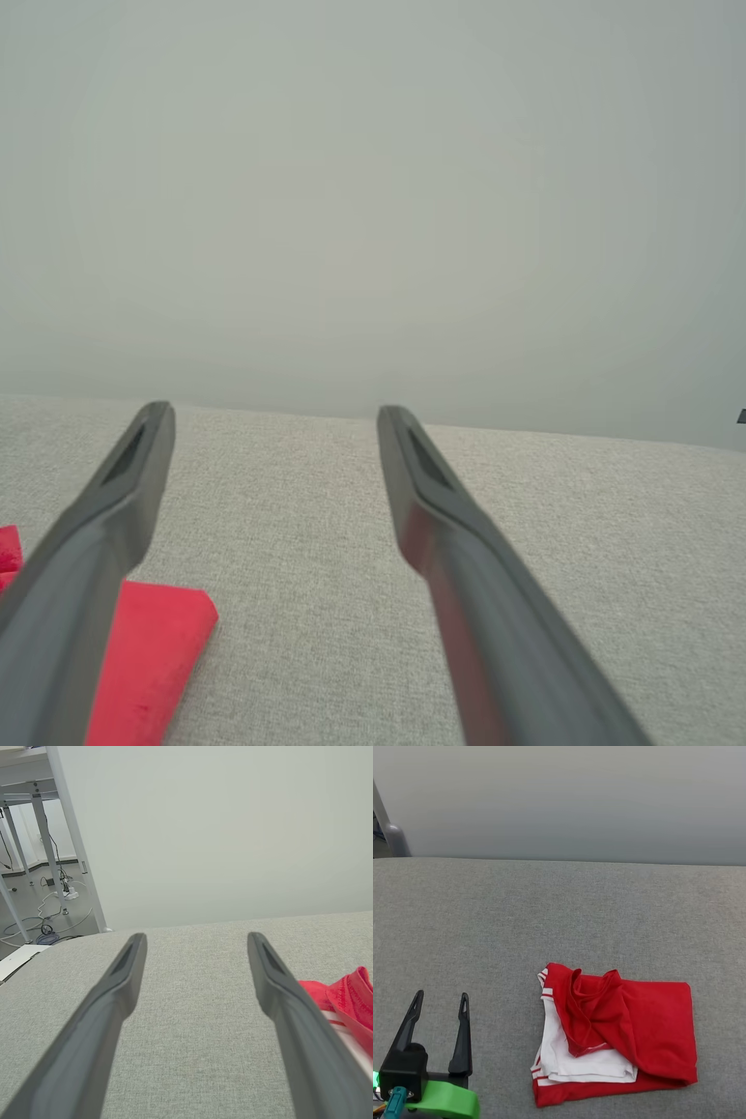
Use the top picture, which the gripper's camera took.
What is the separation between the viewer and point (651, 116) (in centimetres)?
58.8

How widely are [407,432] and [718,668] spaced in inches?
10.74

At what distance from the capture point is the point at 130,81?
0.571 meters

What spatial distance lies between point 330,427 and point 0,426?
0.315m

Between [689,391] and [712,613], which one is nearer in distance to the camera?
[712,613]

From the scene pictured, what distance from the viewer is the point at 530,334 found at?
0.695 meters

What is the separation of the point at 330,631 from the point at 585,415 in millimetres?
562

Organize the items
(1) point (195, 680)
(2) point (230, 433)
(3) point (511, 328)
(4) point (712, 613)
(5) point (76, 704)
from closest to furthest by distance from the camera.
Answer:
1. (5) point (76, 704)
2. (1) point (195, 680)
3. (4) point (712, 613)
4. (2) point (230, 433)
5. (3) point (511, 328)

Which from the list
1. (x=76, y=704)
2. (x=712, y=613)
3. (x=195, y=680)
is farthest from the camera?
(x=712, y=613)

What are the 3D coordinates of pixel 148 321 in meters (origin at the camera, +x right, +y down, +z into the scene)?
(-0.327, -0.076, 0.705)

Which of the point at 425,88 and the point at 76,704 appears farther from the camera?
the point at 425,88

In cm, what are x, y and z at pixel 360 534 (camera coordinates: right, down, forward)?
(-0.9, 10.5, 33.6)

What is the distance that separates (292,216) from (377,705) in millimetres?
539

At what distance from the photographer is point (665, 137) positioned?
23.50 inches

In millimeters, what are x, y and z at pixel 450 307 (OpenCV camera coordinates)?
(95, -83, 681)

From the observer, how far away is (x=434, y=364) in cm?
71.5

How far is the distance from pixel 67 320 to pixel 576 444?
2.269ft

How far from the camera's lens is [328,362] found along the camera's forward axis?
0.718 meters

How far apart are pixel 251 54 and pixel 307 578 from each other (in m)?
0.561

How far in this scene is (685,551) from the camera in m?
0.361

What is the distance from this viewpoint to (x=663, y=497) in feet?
1.381

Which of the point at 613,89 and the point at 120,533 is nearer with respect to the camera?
the point at 120,533

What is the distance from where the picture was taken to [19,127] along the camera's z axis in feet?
1.943
